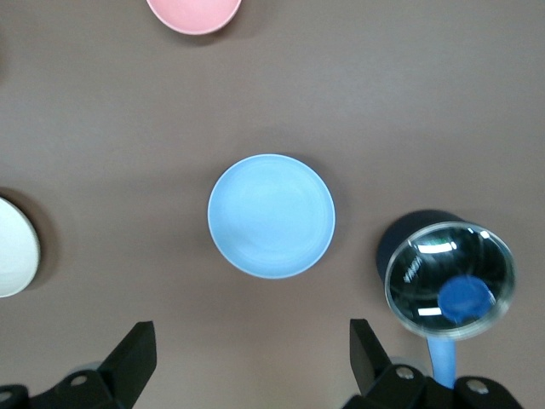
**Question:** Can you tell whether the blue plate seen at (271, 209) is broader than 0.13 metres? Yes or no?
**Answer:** yes

